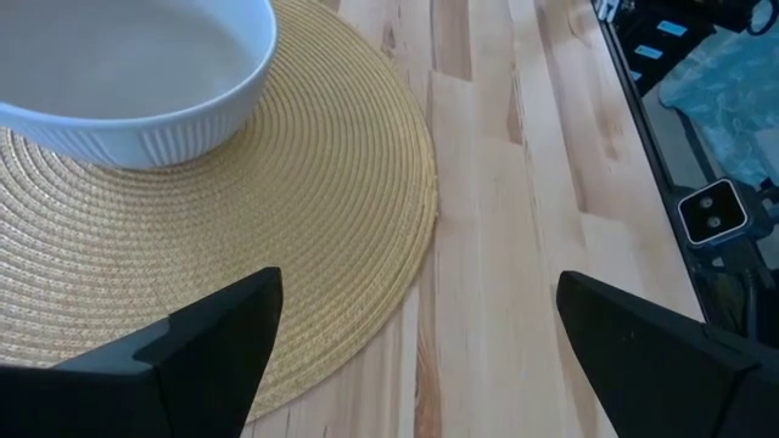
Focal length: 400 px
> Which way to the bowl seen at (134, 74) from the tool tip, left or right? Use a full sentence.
Measured against the claw, the bowl seen at (134, 74) lies left.
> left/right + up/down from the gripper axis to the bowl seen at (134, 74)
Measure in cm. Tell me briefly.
It's 17.9 cm left and 6.0 cm up.
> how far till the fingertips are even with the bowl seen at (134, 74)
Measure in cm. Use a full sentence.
The approach depth from the fingertips to the bowl seen at (134, 74) is about 17.5 cm.
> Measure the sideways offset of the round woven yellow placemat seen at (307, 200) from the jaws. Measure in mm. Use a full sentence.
The left/right displacement of the round woven yellow placemat seen at (307, 200) relative to the tool tip is 65 mm left.
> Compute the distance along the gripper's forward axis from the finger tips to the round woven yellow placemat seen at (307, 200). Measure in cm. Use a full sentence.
The round woven yellow placemat seen at (307, 200) lies ahead of the gripper tips, along the gripper axis, by 14.5 cm.
